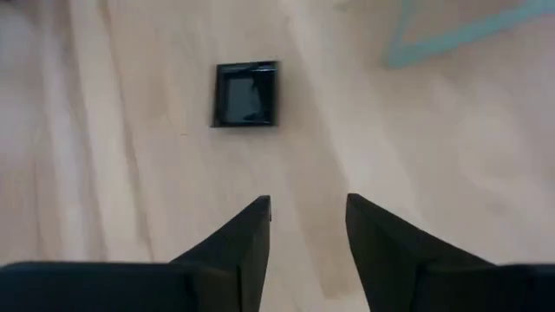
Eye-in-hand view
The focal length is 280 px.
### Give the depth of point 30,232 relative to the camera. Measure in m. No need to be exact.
I'd estimate 0.28 meters.

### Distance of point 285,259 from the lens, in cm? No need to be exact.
23 centimeters.

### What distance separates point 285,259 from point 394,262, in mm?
174 millimeters or so.

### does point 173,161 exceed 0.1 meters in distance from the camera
Yes.

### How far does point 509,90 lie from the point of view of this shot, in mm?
Its depth is about 222 millimeters.

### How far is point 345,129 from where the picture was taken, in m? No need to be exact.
I'd say 0.24 meters.

